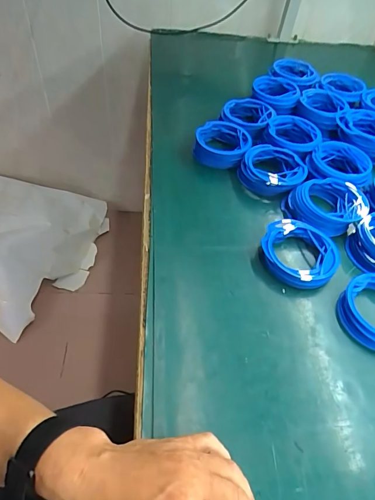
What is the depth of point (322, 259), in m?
0.477
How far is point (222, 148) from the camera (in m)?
0.604
